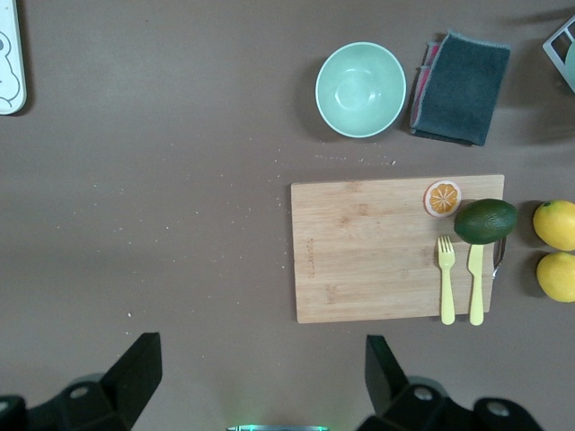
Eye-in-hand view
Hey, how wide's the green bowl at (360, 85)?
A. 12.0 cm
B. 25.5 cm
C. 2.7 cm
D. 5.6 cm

A

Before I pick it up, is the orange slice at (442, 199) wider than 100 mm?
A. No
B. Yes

A

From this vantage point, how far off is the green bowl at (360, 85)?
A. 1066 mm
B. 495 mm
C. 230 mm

B

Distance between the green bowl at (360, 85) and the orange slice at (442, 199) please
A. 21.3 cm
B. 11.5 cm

A

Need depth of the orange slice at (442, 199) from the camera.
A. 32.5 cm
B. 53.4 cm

B

